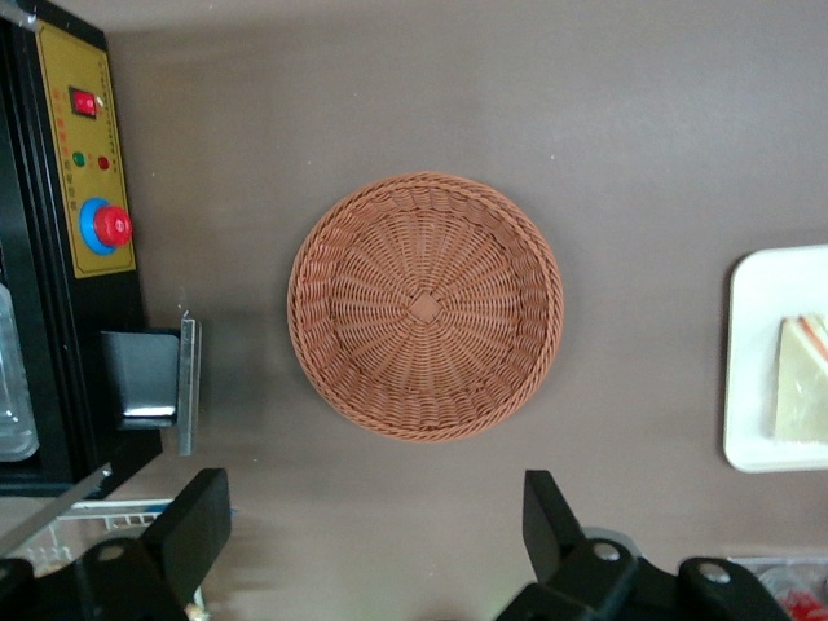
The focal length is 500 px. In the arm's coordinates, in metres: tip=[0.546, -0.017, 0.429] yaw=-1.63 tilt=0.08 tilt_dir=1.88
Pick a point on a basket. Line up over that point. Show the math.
Basket: pixel (423, 308)
Going straight down, the gripper lands at: (431, 292)
Offset right in the image ≈ -0.009 m
Offset up in the image ≈ -0.019 m
Image right, in the arm's axes = (cos(yaw), sin(yaw)) = (cos(-1.63), sin(-1.63)) = (-0.059, -0.998)
Image up, in the arm's axes = (-sin(yaw), cos(yaw)) = (0.998, -0.059)
Move = offset right * image right + offset up * image up = -0.009 * (-0.059, -0.998) + (-0.019) * (0.998, -0.059) = (-0.018, 0.010) m
Target = tip + move = (0.546, -0.017) + (-0.018, 0.010) = (0.528, -0.007) m
Distance to move = sqrt((-0.018)^2 + 0.010^2) = 0.021 m
Lined up to begin with (within 0.02 m)? 0.021 >= 0.02, so no
